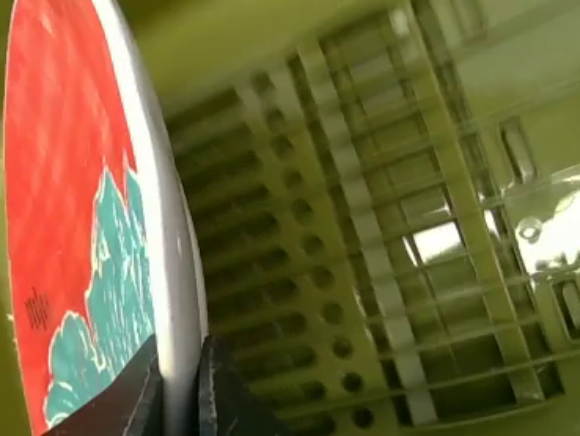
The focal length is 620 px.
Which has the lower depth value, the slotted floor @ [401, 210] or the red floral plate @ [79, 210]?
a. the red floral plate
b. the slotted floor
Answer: a. the red floral plate
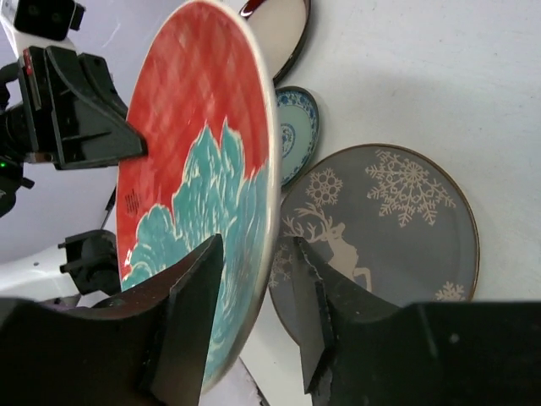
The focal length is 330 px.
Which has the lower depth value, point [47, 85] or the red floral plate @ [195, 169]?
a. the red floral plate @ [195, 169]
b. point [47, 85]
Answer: a. the red floral plate @ [195, 169]
